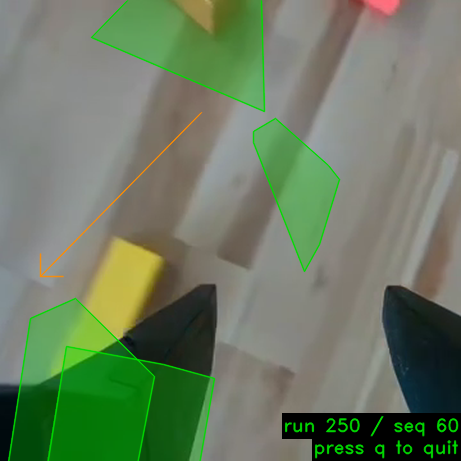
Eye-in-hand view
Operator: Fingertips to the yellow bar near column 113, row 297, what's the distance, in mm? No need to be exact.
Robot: 122 millimetres
